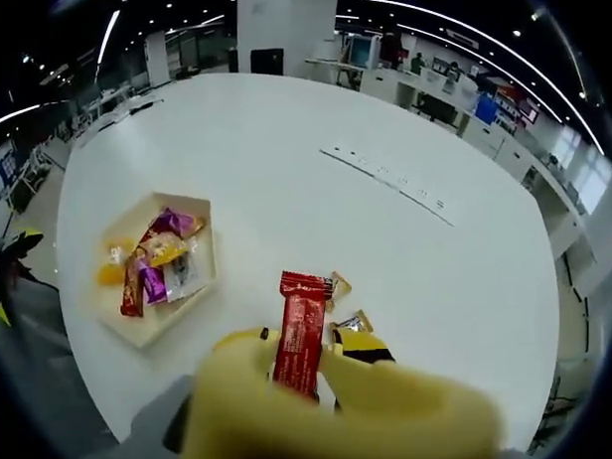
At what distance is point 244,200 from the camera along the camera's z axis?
0.30m

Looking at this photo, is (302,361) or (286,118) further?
(286,118)

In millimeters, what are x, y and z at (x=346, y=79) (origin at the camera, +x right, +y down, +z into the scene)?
(685, -2512, 2827)

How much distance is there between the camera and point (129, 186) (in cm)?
31.3

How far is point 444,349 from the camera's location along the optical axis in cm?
17.5

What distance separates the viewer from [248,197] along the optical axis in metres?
0.30

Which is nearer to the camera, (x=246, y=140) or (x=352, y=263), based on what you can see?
(x=352, y=263)

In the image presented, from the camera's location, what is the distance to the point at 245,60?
7.199 feet

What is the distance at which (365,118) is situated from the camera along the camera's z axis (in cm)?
55.2

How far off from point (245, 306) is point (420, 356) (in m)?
0.20

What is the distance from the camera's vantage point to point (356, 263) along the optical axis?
243mm

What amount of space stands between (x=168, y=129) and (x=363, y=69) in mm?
2014

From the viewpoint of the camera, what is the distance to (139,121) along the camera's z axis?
0.57m

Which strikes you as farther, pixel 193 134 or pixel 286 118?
pixel 286 118

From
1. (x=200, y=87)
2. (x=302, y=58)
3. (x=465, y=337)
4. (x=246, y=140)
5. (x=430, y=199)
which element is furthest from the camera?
(x=302, y=58)

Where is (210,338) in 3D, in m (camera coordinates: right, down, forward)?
(-0.096, 0.109, 0.175)

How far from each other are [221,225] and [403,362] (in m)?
0.28

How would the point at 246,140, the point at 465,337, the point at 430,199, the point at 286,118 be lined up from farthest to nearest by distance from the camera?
1. the point at 286,118
2. the point at 246,140
3. the point at 430,199
4. the point at 465,337

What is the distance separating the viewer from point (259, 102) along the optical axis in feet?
1.95

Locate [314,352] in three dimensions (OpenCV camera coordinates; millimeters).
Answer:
(5, 70, 106)

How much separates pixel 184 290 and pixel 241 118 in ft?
1.59

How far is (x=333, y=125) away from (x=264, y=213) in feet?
1.13

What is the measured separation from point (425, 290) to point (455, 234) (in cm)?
13.5
